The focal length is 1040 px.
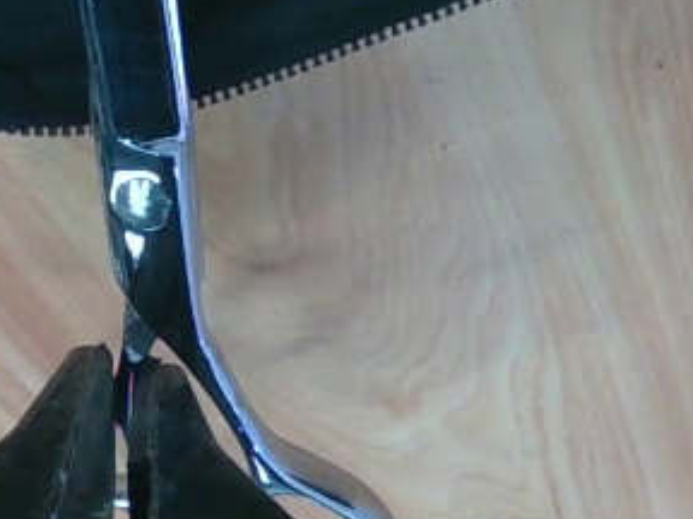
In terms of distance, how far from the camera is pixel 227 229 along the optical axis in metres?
0.160

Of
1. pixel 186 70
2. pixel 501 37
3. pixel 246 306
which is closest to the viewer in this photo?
pixel 186 70

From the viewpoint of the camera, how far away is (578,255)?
7.14 inches

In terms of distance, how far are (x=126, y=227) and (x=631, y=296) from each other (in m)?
0.101

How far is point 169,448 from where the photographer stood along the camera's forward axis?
0.337 feet

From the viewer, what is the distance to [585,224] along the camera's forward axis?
0.176m

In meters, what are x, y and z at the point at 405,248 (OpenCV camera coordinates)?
(0.009, -0.002, 0.171)

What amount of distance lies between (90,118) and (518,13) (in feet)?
0.194

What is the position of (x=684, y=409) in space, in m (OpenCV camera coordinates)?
(0.066, 0.030, 0.221)

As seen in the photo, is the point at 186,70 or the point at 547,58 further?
the point at 547,58

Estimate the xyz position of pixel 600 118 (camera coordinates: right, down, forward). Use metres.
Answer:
(0.037, -0.021, 0.161)

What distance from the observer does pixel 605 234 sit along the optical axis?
0.587 ft

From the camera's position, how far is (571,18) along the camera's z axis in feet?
0.480

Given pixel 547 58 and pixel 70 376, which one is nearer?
pixel 70 376

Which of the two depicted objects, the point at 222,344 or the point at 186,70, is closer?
the point at 186,70

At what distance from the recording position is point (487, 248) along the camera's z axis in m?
0.175

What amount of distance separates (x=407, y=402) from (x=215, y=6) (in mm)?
101

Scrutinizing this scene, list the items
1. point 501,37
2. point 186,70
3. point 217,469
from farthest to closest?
1. point 501,37
2. point 186,70
3. point 217,469

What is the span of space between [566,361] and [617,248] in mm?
28

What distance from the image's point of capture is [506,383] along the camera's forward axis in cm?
20.2

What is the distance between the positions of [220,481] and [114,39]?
2.02 inches

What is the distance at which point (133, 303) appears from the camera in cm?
13.3
